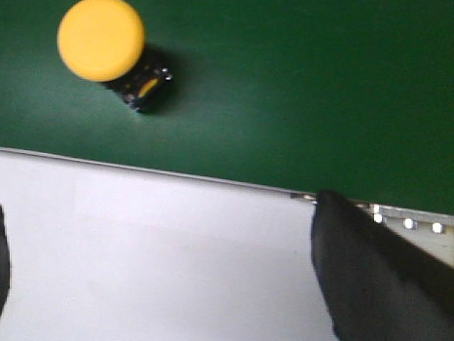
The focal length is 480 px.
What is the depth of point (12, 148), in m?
0.274
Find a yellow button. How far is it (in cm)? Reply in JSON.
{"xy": [100, 31], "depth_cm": 19.6}
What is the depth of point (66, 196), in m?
0.332
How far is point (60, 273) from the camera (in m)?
0.324
